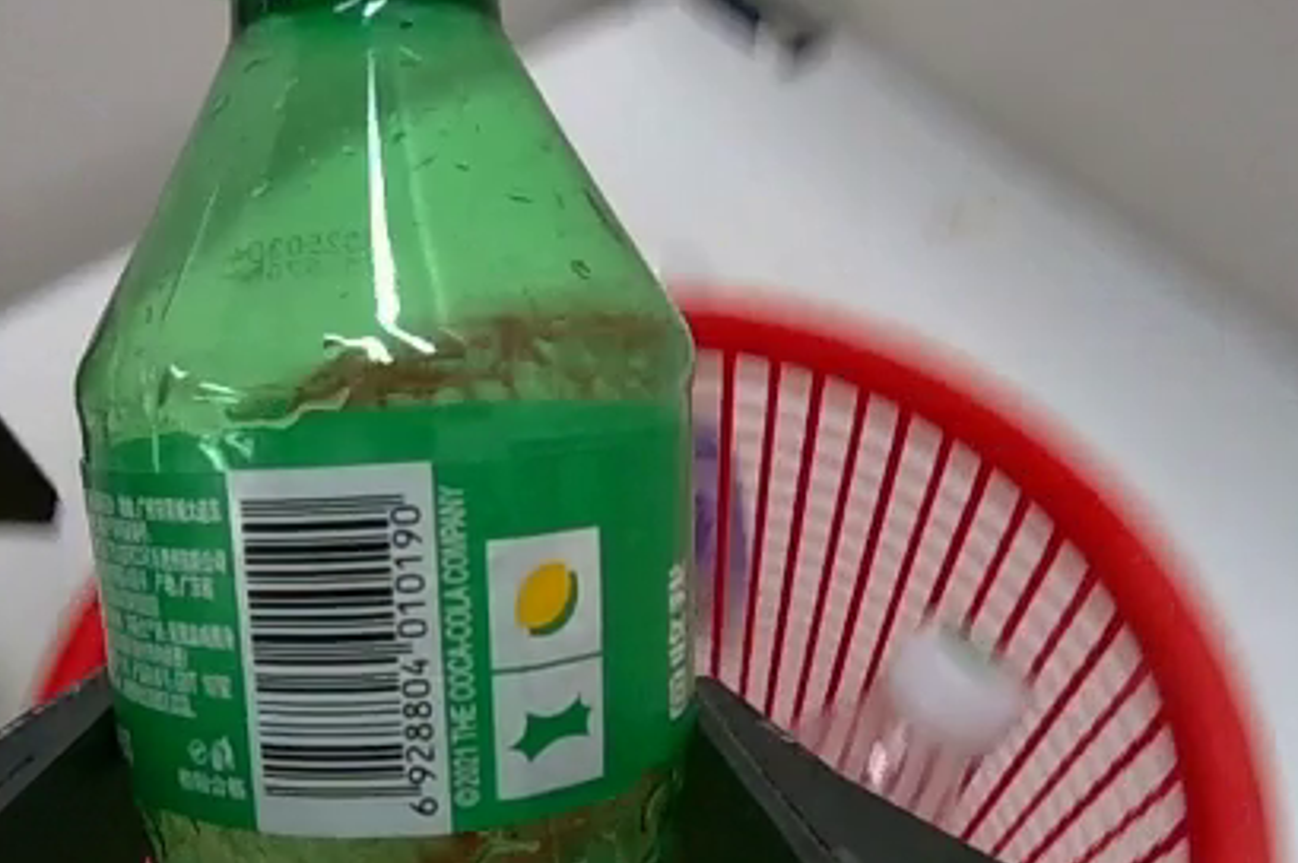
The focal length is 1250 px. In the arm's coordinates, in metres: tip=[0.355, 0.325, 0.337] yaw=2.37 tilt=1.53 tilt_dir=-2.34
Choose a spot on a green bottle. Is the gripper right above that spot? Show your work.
Green bottle: at (376, 268)
Spot straight below the gripper: (411, 709)
Offset right in the picture ~ 0.009 m, ignoring height (the point only appears left of the landing spot because of the viewpoint)
Offset up in the picture ~ 0.006 m
Picture right, in the arm's axes = (cos(yaw), sin(yaw)) = (cos(2.37), sin(2.37)) = (-0.717, 0.697)
Picture up, in the arm's axes = (-sin(yaw), cos(yaw)) = (-0.697, -0.717)
Move = offset right * picture right + offset up * picture up = 0.009 * (-0.717, 0.697) + 0.006 * (-0.697, -0.717) = (-0.011, 0.002) m
New position = tip + move = (0.355, 0.325) + (-0.011, 0.002) = (0.344, 0.327) m
Length of the move = sqrt((-0.011)**2 + 0.002**2) = 0.011 m
Lined up (within 0.02 m)? 0.011 < 0.02, so yes
